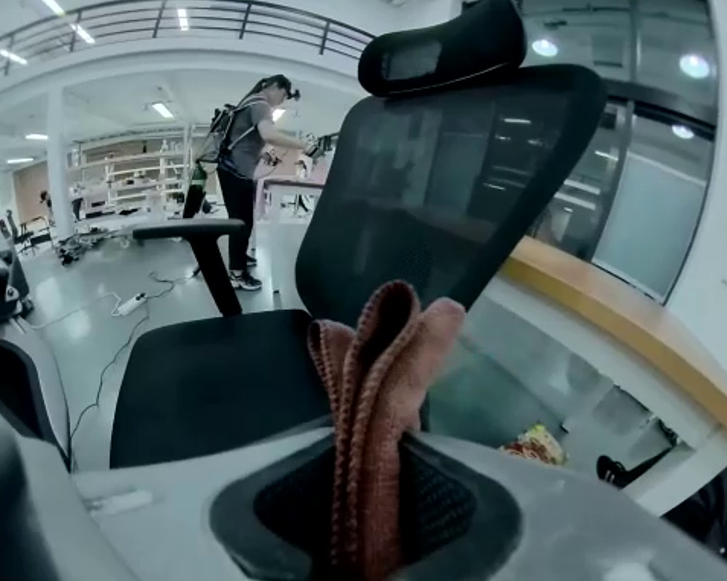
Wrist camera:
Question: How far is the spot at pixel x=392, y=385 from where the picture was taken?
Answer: 8.2 centimeters

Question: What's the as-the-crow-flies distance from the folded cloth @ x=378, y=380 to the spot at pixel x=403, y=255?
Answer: 25.5 centimeters

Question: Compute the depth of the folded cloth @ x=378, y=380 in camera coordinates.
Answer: 8.2 centimeters

